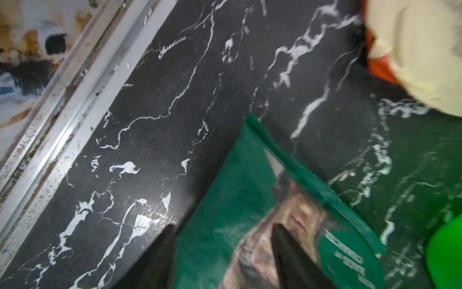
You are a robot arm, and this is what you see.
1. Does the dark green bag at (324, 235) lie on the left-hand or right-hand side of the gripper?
right
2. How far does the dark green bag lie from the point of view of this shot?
14.0cm
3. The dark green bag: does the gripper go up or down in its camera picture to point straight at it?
down
